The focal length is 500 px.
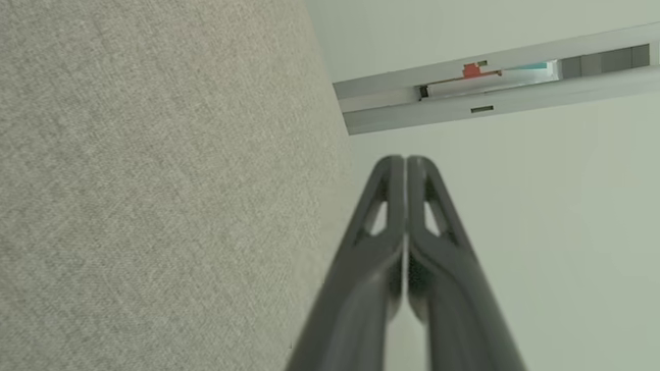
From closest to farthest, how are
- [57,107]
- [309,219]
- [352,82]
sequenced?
[57,107] < [309,219] < [352,82]

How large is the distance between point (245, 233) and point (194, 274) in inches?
1.80

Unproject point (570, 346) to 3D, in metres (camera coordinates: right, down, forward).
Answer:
(0.500, 0.335, 1.002)

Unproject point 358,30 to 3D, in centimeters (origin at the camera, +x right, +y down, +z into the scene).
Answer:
(4.3, -23.2, 72.1)

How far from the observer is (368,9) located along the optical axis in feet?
2.300

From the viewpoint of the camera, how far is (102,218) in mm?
196

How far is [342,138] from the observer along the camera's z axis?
44.9 cm

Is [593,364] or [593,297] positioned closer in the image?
[593,297]

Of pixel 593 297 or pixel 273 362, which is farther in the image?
pixel 593 297

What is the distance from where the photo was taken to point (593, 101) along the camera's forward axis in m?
0.701

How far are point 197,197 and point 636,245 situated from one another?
2.770 ft

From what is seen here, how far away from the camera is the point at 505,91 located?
0.721 meters

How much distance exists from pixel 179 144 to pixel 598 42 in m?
0.637

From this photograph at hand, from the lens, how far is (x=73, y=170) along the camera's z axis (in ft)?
0.611

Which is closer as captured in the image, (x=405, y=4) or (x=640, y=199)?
(x=405, y=4)

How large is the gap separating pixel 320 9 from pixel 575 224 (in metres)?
0.563

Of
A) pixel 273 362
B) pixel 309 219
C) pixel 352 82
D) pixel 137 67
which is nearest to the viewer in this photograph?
pixel 137 67

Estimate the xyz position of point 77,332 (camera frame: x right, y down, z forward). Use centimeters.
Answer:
(-8.6, 5.0, 18.4)

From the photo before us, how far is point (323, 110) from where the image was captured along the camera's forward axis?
0.408 m

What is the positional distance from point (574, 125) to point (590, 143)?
0.041m

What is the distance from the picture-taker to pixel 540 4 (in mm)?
641

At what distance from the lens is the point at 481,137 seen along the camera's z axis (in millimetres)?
771

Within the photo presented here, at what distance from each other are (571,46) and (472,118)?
0.180 meters
